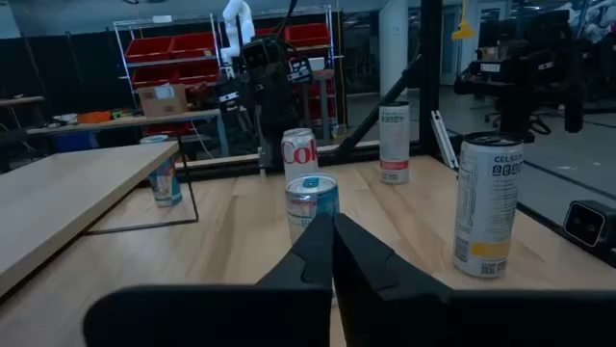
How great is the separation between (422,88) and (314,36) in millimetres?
3344

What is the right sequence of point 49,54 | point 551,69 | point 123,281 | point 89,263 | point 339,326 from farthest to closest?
1. point 49,54
2. point 551,69
3. point 89,263
4. point 123,281
5. point 339,326

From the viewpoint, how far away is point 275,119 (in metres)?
0.692

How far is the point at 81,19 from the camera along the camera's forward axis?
378.9cm

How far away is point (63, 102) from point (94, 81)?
44.2cm

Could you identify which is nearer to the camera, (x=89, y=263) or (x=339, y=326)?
(x=339, y=326)

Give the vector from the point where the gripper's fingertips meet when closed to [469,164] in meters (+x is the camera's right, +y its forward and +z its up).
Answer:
(0.153, 0.208, 0.032)

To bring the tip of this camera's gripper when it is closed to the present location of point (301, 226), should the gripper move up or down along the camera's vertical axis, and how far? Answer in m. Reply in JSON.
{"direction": "down", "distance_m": 0.028}

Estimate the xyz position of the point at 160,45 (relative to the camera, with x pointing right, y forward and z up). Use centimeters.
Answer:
(-179.3, 370.1, 156.4)

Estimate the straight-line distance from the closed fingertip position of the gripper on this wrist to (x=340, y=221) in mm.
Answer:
13

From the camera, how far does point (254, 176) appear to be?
74.2 cm

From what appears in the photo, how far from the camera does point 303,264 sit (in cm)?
6.8

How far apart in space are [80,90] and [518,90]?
4555mm

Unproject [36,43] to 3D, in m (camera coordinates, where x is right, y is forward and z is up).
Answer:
(-3.207, 3.614, 1.552)

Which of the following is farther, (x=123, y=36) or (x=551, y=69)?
(x=123, y=36)

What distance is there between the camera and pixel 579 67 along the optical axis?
592mm

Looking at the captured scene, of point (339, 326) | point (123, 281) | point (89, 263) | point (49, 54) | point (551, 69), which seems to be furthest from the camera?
point (49, 54)

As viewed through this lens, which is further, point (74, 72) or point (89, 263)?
point (74, 72)

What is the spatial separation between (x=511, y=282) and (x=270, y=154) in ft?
1.801

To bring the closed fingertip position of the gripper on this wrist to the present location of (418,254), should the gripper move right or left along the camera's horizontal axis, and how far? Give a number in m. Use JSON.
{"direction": "right", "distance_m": 0.130}

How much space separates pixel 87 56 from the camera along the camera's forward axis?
3.743 metres

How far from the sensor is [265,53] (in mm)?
571

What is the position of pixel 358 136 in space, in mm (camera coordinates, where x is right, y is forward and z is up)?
(117, 754, 97)

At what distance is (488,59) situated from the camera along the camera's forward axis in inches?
35.03

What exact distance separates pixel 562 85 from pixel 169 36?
425.5cm

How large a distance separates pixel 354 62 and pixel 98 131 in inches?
133.04

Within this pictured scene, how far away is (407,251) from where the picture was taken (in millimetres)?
413
